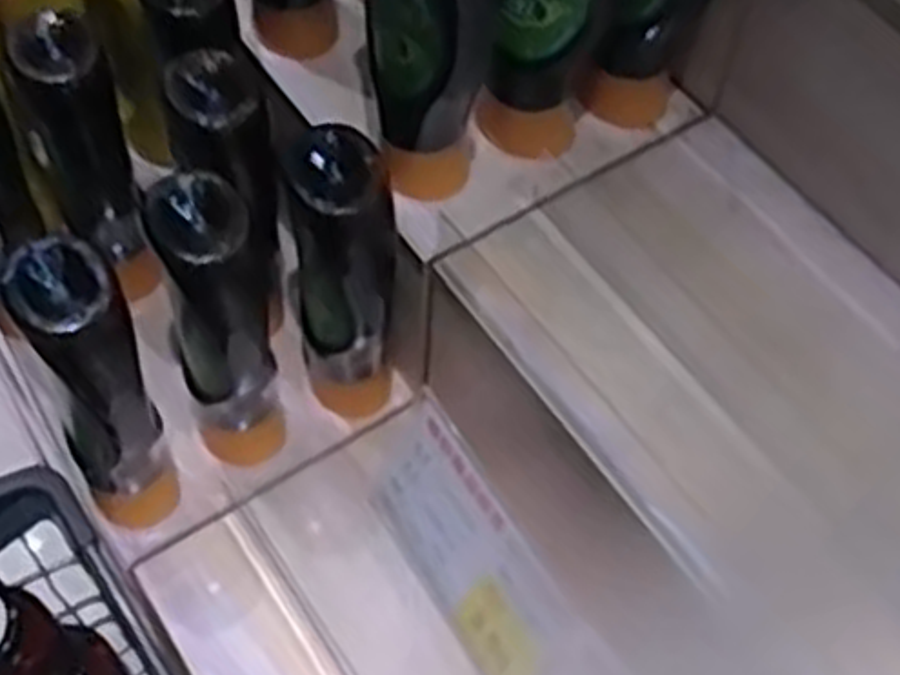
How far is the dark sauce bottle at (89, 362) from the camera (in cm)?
65.1
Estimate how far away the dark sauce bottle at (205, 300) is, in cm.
67.6
